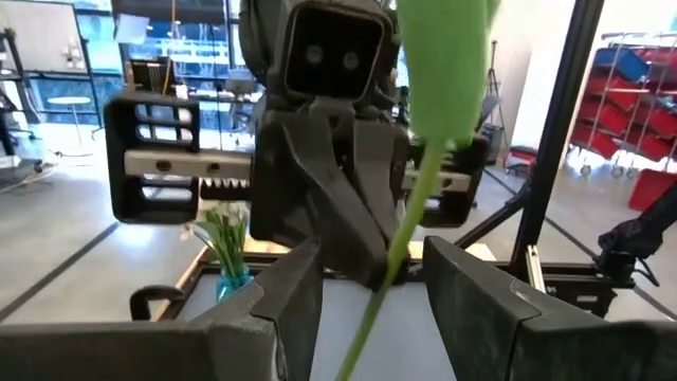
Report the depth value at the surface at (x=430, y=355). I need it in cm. Around 59.7 centimeters.
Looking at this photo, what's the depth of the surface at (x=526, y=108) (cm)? It's 447.2 centimeters away.
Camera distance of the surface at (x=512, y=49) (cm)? Around 422.4 centimeters.
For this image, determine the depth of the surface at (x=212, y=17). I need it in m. Around 4.125 meters.
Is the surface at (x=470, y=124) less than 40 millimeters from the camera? no
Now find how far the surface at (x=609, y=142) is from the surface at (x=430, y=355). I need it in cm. I'd say 492.3 centimeters.
